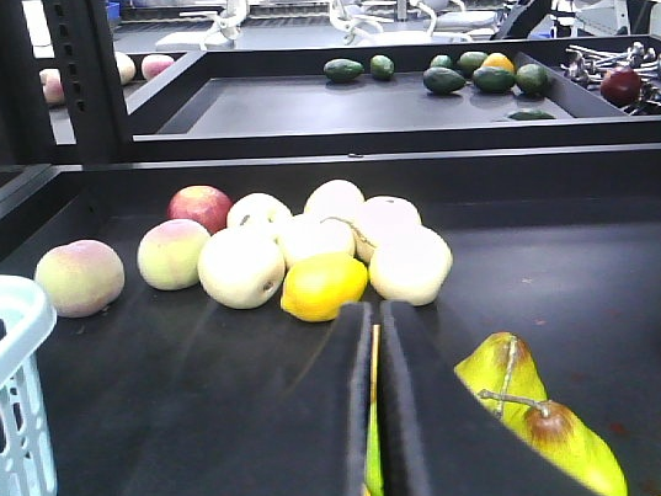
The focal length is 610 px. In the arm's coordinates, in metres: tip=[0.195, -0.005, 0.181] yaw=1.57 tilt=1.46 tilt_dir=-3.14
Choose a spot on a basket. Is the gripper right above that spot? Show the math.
Basket: pixel (17, 313)
Spot straight below the gripper: below the picture
Gap right in the picture ~ -0.217 m
Gap up in the picture ~ 0.214 m
Picture right, in the arm's axes = (cos(yaw), sin(yaw)) = (cos(1.57), sin(1.57)) = (0.001, 1.000)
Picture up, in the arm's axes = (-sin(yaw), cos(yaw)) = (-1.000, 0.001)
Move = gap right * picture right + gap up * picture up = -0.217 * (0.001, 1.000) + 0.214 * (-1.000, 0.001) = (-0.214, -0.217) m
Goal = tip + move = (0.195, -0.005) + (-0.214, -0.217) = (-0.019, -0.222) m
Length of the move = sqrt((-0.214)**2 + (-0.217)**2) = 0.305 m
Lined up (within 0.02 m)? 0.305 >= 0.02, so no
